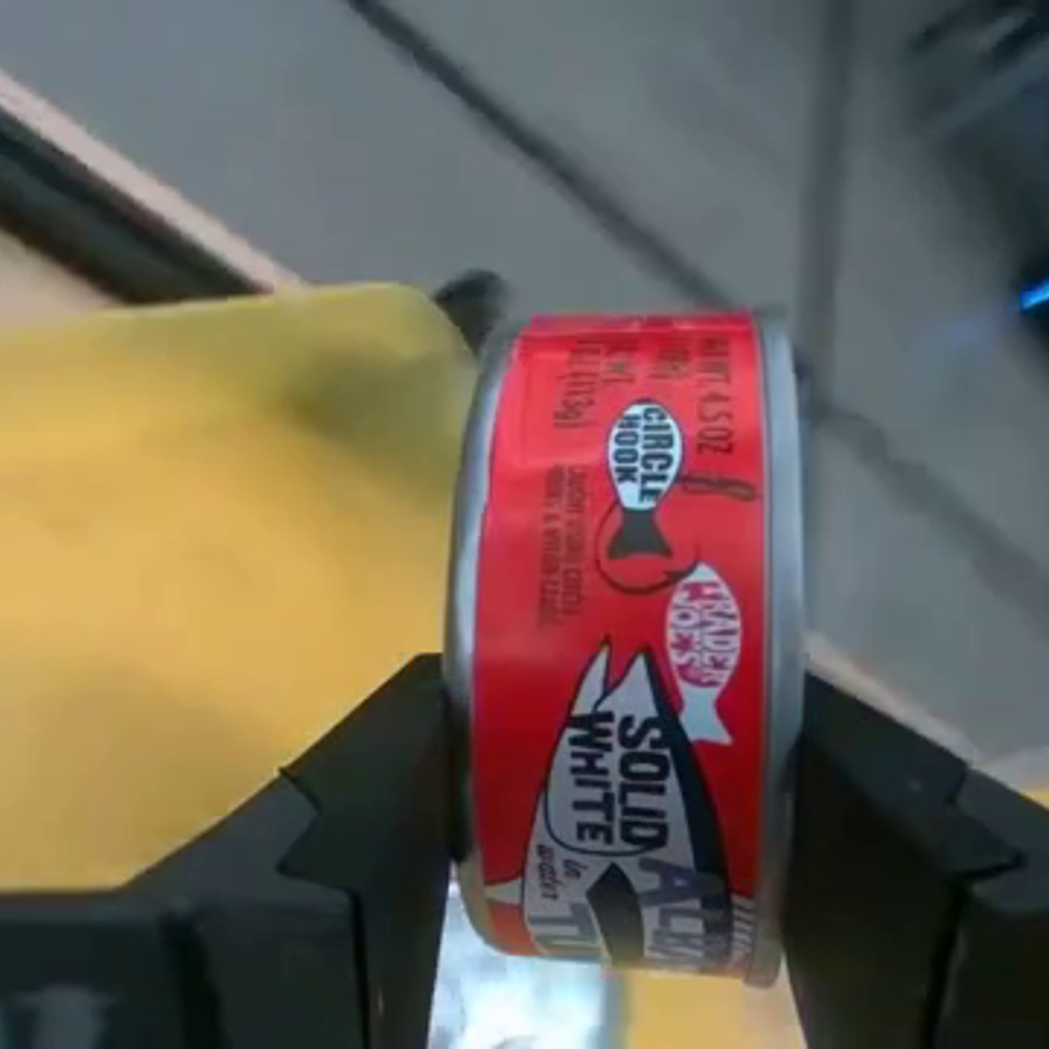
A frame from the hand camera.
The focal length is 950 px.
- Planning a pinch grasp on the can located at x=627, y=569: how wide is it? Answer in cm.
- 3.4 centimeters
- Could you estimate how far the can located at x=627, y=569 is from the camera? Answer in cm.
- Somewhere near 8.9 centimeters.
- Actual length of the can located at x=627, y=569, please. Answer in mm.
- I'd guess 70 millimeters.
